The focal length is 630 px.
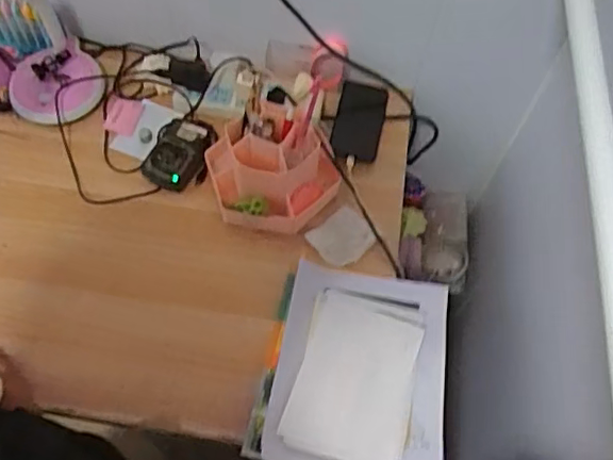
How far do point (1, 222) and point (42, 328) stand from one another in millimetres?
190

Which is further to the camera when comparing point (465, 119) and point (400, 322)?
point (465, 119)

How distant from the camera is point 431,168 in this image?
1.215 metres

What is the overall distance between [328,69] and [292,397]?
1.706 ft

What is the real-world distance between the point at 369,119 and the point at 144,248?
1.382ft

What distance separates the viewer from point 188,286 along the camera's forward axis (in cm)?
85.6

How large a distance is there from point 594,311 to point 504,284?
7.24 inches

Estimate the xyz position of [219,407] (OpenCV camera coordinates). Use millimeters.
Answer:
(-108, 221, 782)

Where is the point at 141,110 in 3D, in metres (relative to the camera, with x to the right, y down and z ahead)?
(-0.265, -0.192, 1.004)

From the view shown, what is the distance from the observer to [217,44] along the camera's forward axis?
1019mm

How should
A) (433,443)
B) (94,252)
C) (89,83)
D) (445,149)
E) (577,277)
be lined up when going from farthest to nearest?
(577,277), (445,149), (89,83), (94,252), (433,443)

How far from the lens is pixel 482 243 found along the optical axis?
4.464 ft

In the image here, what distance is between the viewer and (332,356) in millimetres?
776

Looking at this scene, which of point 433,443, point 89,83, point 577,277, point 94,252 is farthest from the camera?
point 577,277

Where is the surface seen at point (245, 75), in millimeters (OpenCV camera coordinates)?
(-93, -235, 952)

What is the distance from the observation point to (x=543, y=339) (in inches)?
52.28

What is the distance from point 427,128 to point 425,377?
0.477 m

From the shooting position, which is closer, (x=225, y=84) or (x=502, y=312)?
(x=225, y=84)

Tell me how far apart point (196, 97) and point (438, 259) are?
0.548 m

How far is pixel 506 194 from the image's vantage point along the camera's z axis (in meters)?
1.245

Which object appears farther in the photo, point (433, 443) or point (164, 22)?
point (164, 22)

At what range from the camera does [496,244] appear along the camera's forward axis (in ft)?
4.405

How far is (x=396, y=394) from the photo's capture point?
76.2 cm
